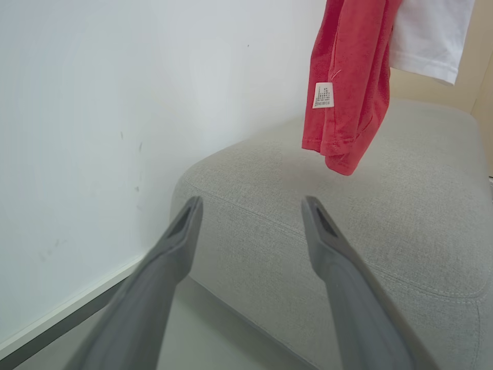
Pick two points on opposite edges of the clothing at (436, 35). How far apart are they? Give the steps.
True size ~ 7.6 cm
Endpoints: (393, 26), (464, 42)
Size in the image = sqrt((464 - 393)**2 + (42 - 26)**2) = 73 px
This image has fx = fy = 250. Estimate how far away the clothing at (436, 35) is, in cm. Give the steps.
Distance from the camera = focal length * true size / size in the image = 250 * 7.6 / 73 = 26.0 cm
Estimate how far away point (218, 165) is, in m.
0.484
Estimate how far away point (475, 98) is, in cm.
104.2
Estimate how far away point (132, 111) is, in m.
0.506
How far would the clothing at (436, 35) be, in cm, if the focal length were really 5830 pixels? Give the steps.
Distance from the camera = focal length * true size / size in the image = 5830 * 7.6 / 73 = 607.0 cm
